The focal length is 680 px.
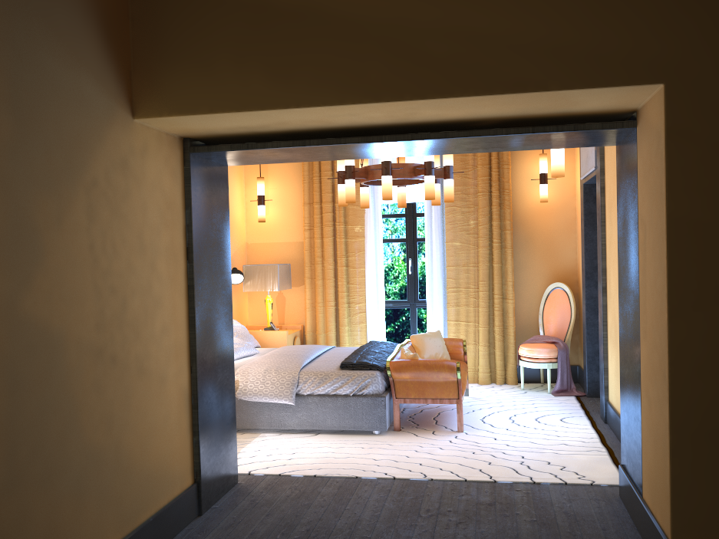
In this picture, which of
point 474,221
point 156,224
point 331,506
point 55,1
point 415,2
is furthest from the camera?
point 474,221

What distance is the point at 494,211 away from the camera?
757cm

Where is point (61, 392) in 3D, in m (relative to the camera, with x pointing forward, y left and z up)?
(2.77, 1.21, -0.50)

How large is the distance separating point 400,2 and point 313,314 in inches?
208

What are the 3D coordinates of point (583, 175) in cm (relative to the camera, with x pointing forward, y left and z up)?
(662, -219, 91)

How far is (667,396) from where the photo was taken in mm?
2963

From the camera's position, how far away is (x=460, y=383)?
5.61 m

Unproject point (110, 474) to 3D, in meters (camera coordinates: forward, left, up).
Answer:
(3.11, 1.13, -0.94)

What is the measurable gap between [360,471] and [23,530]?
2.52 metres

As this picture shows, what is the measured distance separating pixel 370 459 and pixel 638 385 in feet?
6.94

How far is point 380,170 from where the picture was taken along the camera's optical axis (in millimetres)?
5807

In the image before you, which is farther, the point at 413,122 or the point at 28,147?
the point at 413,122

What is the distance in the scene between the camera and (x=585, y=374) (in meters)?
6.95

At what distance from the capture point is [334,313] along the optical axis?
7.95 m

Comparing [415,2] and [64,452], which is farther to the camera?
[415,2]

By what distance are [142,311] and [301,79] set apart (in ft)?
4.58

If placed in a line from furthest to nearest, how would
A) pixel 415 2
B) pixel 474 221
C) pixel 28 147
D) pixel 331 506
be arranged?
pixel 474 221
pixel 331 506
pixel 415 2
pixel 28 147

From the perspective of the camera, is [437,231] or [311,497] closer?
[311,497]

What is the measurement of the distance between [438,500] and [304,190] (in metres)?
4.67

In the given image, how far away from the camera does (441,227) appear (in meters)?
7.76

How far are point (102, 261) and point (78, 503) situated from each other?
105 centimetres

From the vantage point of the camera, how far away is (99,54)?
123 inches

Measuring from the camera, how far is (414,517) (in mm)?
3851
